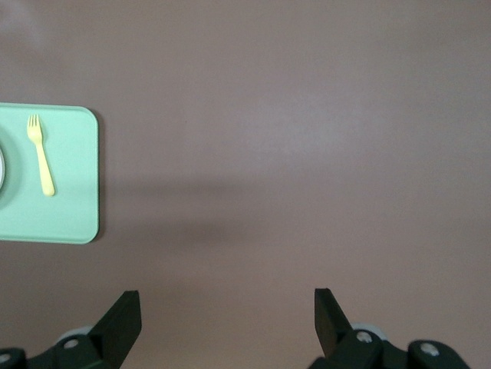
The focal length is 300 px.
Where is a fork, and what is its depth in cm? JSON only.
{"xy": [41, 154], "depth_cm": 57.2}
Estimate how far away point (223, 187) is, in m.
0.576
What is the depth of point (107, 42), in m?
0.551
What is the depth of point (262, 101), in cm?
55.7
